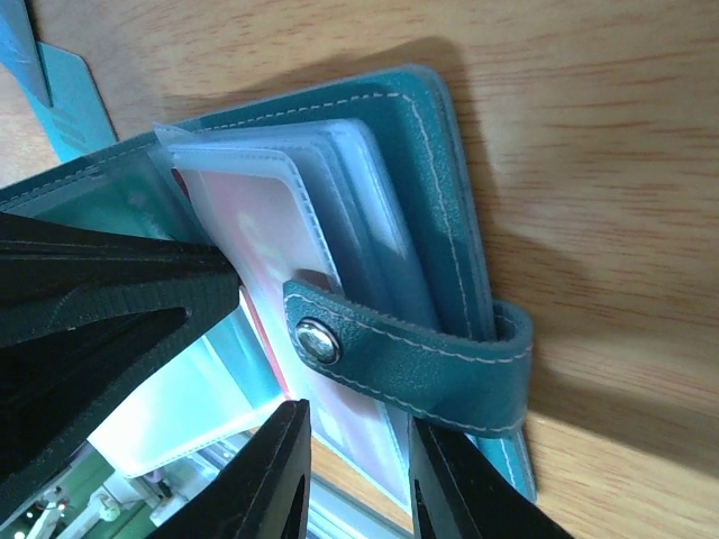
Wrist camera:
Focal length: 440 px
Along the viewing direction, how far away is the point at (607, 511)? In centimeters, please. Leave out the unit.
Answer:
9.4
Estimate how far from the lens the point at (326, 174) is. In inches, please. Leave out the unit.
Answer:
2.6
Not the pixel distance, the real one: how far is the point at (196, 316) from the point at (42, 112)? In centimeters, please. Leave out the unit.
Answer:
10.2
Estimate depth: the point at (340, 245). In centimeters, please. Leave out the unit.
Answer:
7.1
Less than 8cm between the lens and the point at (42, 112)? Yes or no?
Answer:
No.
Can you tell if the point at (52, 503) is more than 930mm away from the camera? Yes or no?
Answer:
Yes.
